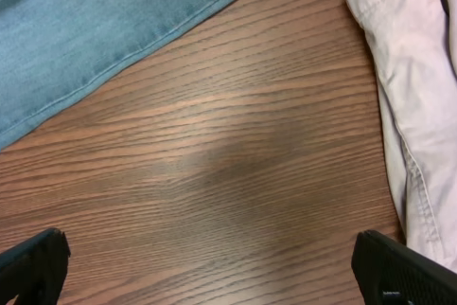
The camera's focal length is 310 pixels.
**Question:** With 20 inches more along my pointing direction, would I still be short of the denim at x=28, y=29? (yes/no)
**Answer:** no

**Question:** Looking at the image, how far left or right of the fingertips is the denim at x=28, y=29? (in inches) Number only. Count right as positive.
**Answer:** -7

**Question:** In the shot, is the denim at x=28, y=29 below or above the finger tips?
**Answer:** above

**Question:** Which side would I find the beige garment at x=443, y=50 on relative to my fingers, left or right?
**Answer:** right

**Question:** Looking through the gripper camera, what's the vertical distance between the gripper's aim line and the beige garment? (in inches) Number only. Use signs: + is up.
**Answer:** +1

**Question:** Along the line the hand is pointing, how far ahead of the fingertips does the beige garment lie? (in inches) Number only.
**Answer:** 7

